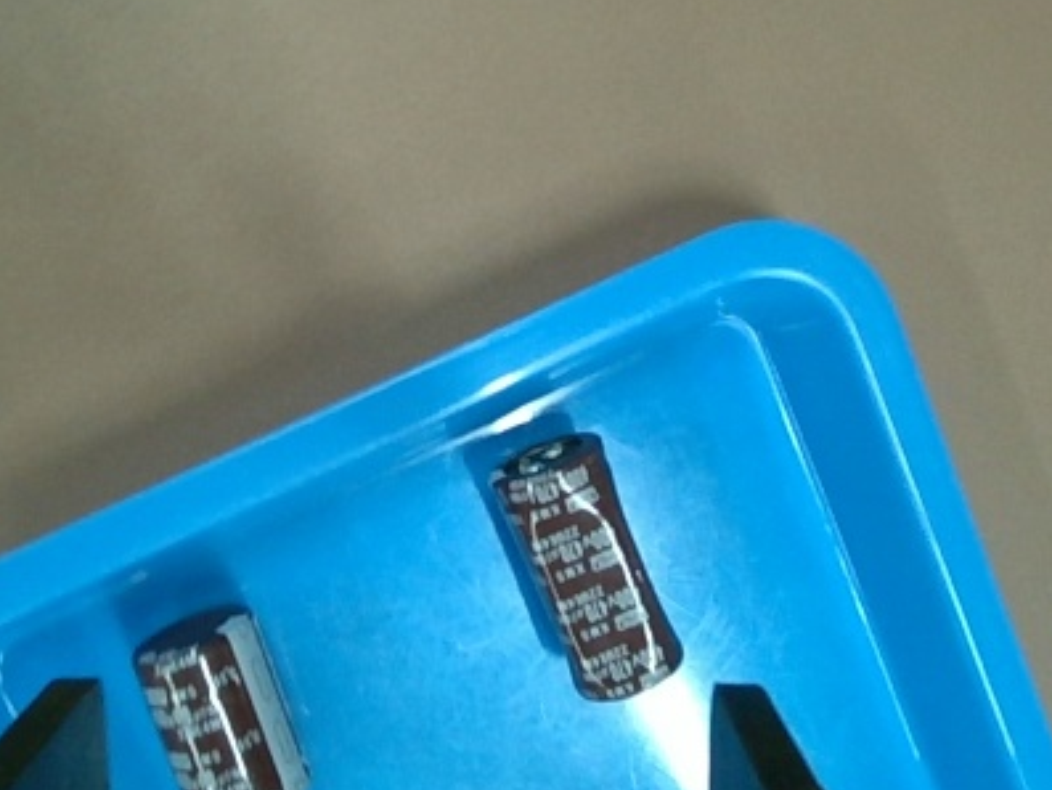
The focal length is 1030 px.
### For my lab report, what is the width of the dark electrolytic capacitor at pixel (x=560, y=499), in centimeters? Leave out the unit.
2.5

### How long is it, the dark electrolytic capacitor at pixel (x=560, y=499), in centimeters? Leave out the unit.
6.4

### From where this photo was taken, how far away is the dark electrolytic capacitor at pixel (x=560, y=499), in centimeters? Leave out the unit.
24.3

